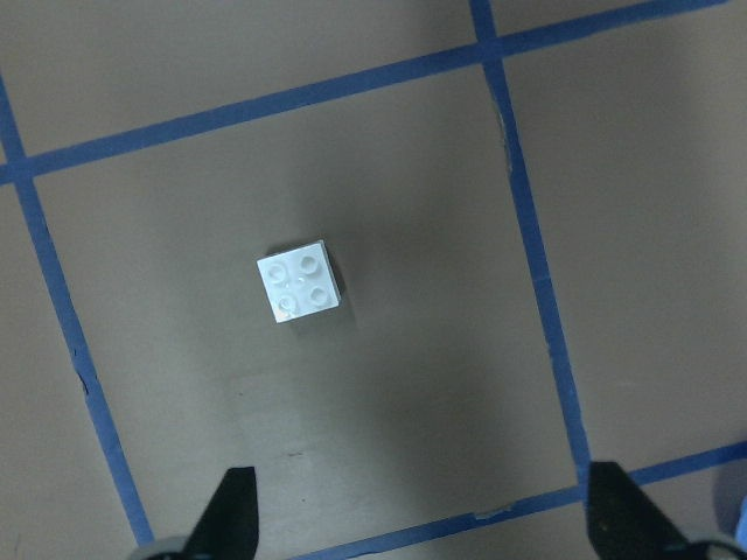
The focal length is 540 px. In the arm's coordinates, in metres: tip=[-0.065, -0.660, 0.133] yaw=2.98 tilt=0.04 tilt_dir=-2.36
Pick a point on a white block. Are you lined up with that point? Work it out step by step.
White block: at (297, 277)
Going straight down, the gripper lands at: (396, 371)
Gap right in the picture: about -0.048 m
Gap up in the picture: about 0.053 m
Picture right, in the arm's axes = (cos(yaw), sin(yaw)) = (cos(2.98), sin(2.98)) = (-0.987, 0.161)
Picture up, in the arm's axes = (-sin(yaw), cos(yaw)) = (-0.161, -0.987)
Move = gap right * picture right + gap up * picture up = -0.048 * (-0.987, 0.161) + 0.053 * (-0.161, -0.987) = (0.039, -0.060) m
Goal = tip + move = (-0.065, -0.660) + (0.039, -0.060) = (-0.026, -0.720) m
Length of the move = sqrt(0.039^2 + (-0.060)^2) = 0.072 m
Lined up (within 0.02 m)? 0.072 >= 0.02, so no
